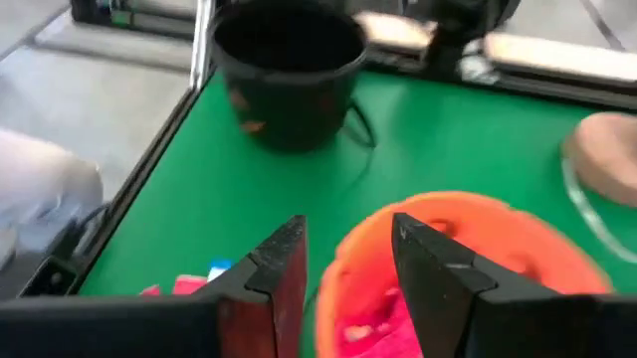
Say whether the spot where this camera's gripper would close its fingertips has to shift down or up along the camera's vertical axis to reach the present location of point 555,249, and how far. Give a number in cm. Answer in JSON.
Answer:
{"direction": "down", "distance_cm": 3.0}

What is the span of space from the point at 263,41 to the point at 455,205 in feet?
1.067

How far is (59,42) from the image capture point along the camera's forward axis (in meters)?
1.885

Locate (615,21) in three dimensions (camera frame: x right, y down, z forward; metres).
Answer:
(2.205, -1.153, 2.374)

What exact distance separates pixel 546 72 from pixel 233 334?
64.9 cm

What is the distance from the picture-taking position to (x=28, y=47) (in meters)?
1.847

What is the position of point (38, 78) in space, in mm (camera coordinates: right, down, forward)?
(-1474, -527, 1698)

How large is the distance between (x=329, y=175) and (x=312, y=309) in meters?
0.161

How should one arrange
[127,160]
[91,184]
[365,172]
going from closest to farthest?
[365,172] → [91,184] → [127,160]

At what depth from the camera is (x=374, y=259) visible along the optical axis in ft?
0.823

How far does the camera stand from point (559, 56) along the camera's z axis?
1.868 ft

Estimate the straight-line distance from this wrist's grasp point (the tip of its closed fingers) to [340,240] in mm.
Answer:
248

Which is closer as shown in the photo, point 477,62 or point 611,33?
point 477,62

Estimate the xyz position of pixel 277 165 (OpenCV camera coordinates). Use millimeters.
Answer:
(-50, -15, 407)

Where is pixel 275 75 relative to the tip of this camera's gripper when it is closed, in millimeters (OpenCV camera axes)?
(-49, -113, 188)

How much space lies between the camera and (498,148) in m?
0.443

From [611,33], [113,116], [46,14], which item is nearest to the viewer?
[113,116]

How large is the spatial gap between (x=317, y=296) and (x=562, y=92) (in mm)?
493

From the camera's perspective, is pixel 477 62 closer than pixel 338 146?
No

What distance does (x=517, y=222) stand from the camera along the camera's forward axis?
0.224 metres

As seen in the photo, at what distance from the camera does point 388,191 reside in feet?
1.289

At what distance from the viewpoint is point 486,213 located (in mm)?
232

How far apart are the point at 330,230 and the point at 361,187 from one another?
0.070 m

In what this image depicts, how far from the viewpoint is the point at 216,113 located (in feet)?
1.492

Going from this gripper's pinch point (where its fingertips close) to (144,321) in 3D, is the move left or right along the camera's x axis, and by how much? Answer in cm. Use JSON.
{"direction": "left", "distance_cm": 2.9}

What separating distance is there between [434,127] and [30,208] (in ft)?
2.258

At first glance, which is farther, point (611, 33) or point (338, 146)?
point (611, 33)
